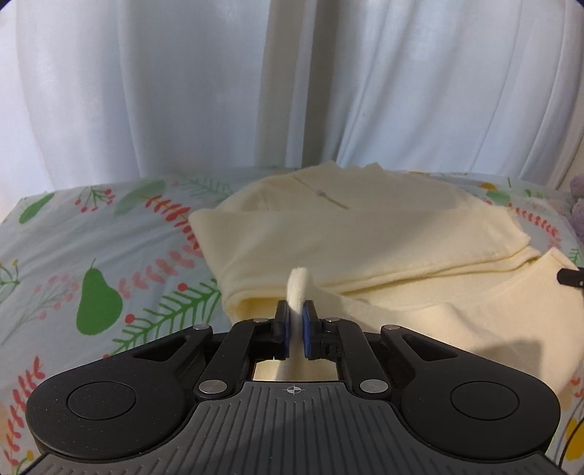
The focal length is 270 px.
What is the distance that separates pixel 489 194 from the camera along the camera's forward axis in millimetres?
415

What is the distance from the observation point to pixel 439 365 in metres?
0.063

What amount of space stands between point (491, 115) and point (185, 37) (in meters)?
0.572

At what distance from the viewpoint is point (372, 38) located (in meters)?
0.308

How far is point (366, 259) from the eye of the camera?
0.907ft

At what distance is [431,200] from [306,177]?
0.624 ft

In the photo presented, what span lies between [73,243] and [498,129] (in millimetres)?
789

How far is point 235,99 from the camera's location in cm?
33.8

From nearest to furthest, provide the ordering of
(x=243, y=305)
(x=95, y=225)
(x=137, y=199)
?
1. (x=243, y=305)
2. (x=95, y=225)
3. (x=137, y=199)

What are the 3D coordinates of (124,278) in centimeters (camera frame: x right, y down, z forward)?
(-17.3, 3.8, 23.9)

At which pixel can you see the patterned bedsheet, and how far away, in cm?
(91,255), 25.4 cm

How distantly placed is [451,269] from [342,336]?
244 millimetres

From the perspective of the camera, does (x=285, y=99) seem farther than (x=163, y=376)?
Yes

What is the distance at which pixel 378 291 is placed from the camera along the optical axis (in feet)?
0.810

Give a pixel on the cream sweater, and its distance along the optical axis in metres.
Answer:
(365, 234), 0.305 metres

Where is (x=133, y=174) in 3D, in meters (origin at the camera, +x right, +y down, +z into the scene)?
(-0.260, -0.110, 0.381)

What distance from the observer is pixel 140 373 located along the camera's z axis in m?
0.059

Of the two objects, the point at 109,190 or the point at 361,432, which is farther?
the point at 109,190

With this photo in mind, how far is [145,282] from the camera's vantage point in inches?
9.42
